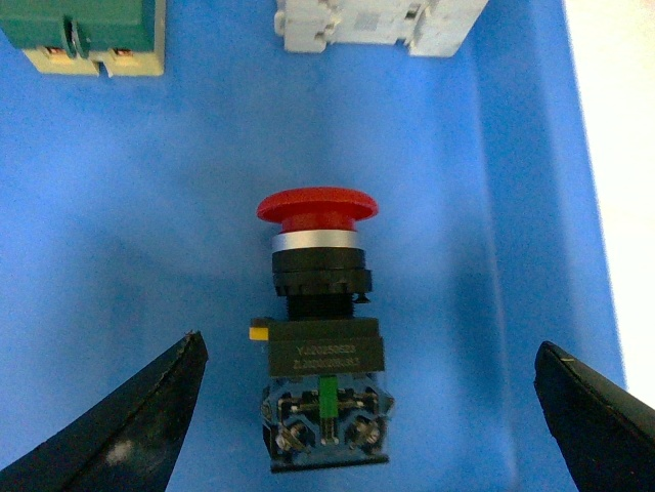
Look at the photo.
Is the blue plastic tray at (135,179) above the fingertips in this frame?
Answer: yes
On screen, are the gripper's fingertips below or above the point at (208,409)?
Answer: above
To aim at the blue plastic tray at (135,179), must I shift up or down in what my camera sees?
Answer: up
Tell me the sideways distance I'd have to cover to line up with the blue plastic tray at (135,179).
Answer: 78 millimeters to the left
